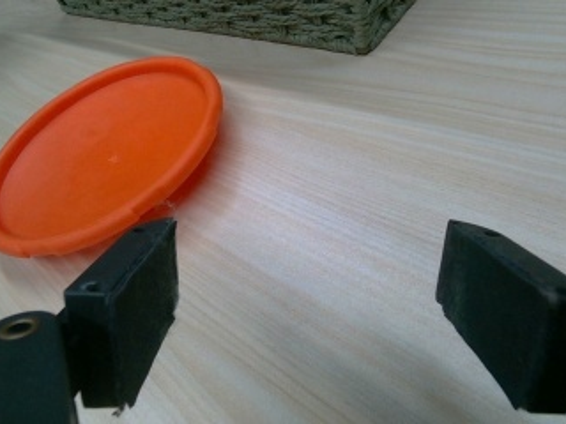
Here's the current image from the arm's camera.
(1) between point <432, 83> and the plate near <103, 149> which is further from camera
Solution: The plate near <103, 149>.
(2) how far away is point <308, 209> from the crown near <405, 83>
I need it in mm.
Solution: Not in view.
(3) What depth would a depth sensor at the camera report for point <264, 62>? I need it in mm.
Solution: Roughly 253 millimetres.
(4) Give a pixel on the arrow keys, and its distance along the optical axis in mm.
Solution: Arrow keys not visible.
